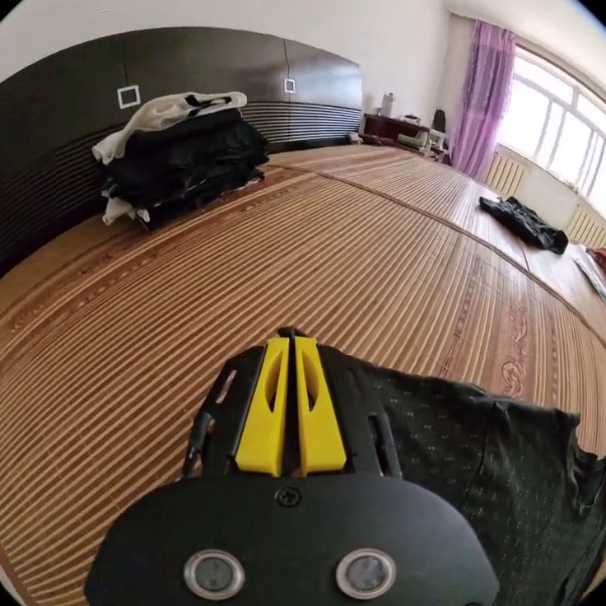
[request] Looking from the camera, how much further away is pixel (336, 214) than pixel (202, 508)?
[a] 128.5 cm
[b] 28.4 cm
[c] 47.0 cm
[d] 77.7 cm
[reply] c
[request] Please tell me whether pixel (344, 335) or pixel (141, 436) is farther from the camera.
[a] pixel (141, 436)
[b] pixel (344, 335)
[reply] b
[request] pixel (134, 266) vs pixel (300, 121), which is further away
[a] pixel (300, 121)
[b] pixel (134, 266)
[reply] a
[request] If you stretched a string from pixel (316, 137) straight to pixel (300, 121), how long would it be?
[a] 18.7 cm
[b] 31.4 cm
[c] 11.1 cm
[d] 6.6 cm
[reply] a
